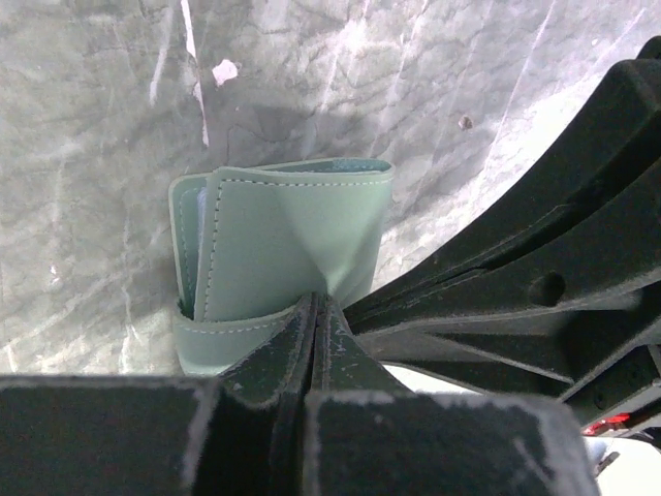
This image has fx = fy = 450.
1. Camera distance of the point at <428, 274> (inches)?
5.3 in
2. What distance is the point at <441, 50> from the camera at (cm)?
17.1 cm
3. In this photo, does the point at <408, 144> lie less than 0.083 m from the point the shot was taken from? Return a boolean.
false
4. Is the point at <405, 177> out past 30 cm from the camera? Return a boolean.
false
